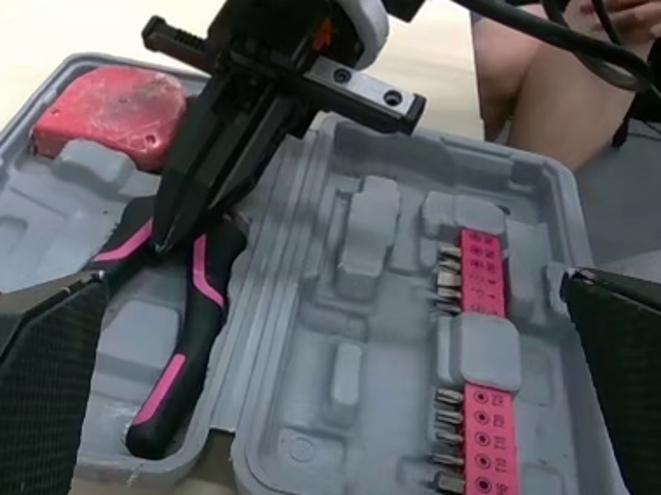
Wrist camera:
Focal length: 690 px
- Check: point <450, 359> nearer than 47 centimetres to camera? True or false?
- True.
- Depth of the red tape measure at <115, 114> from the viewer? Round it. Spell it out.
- Twenty-nine centimetres.
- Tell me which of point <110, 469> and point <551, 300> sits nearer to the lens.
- Point <110, 469>.
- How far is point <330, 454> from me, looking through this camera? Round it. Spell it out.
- Twenty-one centimetres.
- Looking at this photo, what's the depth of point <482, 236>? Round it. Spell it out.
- Twenty-eight centimetres.
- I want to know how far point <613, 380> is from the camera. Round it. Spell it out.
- Nine centimetres.
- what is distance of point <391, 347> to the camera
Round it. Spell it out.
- Twenty-four centimetres.
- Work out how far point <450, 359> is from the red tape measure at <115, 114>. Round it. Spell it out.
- Seventeen centimetres.
